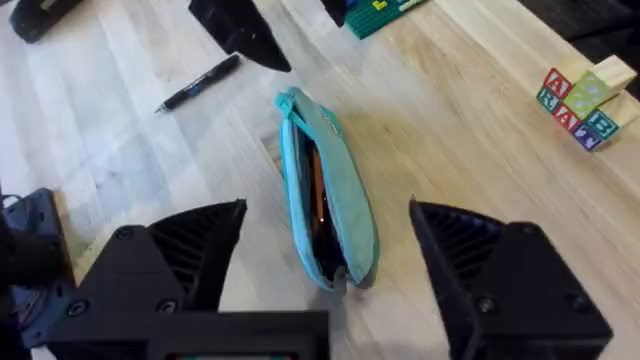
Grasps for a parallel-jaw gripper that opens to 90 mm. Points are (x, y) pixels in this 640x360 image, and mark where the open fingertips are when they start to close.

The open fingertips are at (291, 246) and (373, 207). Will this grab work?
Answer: No

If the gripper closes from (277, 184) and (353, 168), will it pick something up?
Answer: Yes

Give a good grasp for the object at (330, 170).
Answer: [[282, 190], [354, 172]]

